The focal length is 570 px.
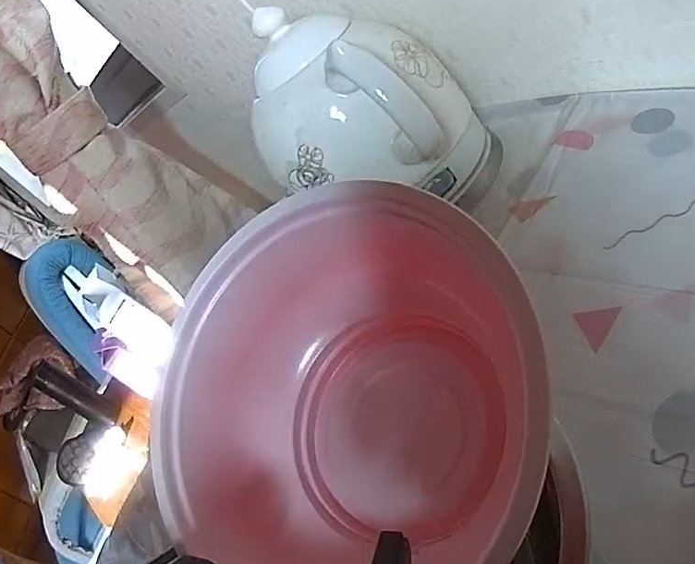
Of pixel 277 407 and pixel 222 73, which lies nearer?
pixel 277 407

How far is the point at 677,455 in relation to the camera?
189 millimetres

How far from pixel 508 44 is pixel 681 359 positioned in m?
0.288

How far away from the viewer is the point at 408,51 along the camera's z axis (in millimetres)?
364

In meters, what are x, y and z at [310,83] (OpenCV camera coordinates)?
(-0.027, -0.128, 0.351)

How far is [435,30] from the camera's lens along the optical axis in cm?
42.9

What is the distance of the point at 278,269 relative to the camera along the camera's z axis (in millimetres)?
166

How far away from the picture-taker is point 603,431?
219mm

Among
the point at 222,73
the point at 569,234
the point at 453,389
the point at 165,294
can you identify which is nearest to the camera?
the point at 453,389

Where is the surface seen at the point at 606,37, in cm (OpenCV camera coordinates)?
(16.9, -18.1, 34.5)

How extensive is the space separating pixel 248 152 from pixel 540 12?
473 millimetres

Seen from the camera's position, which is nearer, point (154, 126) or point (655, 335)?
point (655, 335)

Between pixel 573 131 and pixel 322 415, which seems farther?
pixel 573 131

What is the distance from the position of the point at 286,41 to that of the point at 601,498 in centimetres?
33.6

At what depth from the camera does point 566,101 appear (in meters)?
0.405

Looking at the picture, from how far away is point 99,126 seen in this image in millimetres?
580

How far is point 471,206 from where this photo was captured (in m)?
0.392

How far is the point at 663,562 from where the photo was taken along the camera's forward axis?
16.6cm

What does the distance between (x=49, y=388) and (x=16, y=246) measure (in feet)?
2.835

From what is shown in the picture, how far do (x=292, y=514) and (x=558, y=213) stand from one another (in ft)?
0.820

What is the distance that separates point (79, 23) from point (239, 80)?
0.279m

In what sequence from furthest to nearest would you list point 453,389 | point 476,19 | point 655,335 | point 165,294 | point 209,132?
point 209,132, point 165,294, point 476,19, point 655,335, point 453,389

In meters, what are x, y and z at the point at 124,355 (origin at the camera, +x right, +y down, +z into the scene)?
(-0.438, 0.125, 1.044)
